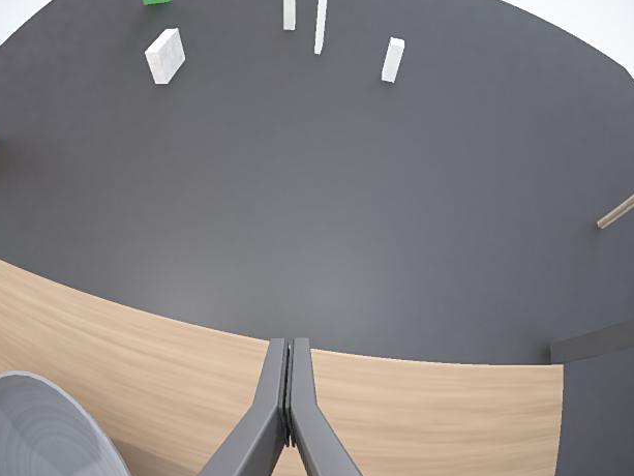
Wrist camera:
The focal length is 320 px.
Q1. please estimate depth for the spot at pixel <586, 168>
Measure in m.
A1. 1.577m

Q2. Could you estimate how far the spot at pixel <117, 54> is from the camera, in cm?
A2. 178.4cm

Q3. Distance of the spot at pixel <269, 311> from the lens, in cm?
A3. 110.4cm

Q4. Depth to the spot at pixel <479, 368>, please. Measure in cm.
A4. 20.5cm

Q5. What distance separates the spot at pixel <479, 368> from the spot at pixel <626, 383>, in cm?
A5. 181.1cm

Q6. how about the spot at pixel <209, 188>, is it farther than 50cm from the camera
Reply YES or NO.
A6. YES

